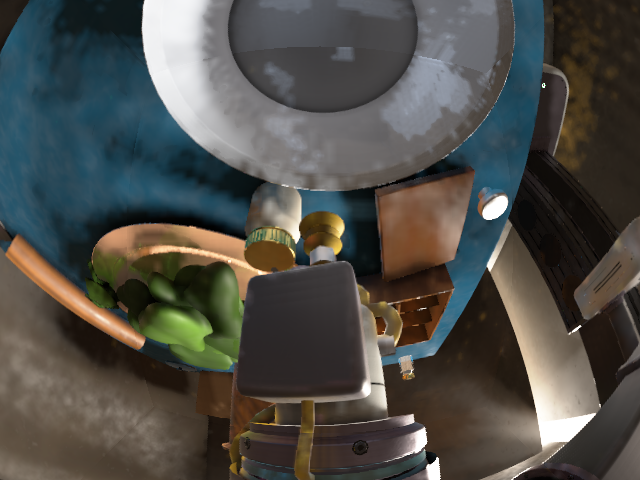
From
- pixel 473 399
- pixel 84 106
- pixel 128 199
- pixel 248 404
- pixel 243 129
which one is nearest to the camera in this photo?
pixel 243 129

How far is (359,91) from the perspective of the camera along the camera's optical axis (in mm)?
191

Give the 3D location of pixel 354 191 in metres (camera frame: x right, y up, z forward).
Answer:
(0.040, 0.057, 0.282)

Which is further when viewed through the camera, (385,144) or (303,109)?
(303,109)

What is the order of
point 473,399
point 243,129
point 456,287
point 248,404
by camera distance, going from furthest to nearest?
1. point 473,399
2. point 248,404
3. point 456,287
4. point 243,129

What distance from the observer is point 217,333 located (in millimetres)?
369

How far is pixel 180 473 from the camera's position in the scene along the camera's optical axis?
917mm

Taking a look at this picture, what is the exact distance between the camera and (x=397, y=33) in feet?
0.487

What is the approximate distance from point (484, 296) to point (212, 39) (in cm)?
208.7

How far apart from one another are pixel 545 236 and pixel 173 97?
3.011 ft

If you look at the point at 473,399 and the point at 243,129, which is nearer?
the point at 243,129

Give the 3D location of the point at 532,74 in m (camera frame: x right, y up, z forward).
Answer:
(0.234, 0.182, 0.154)

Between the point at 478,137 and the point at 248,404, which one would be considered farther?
the point at 248,404

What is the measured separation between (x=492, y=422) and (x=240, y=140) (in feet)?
6.239

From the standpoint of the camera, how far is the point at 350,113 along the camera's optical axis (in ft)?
0.648

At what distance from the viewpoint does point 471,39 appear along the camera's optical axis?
88mm

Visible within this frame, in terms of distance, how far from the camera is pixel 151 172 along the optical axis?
241mm

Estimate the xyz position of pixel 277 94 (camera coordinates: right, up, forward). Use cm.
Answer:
(-3.8, 13.0, 19.1)

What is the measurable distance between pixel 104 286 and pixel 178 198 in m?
0.320

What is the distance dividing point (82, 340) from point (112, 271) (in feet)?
3.105

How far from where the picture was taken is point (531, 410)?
3.027ft

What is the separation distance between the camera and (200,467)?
1.104 metres

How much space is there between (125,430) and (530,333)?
2.639 metres
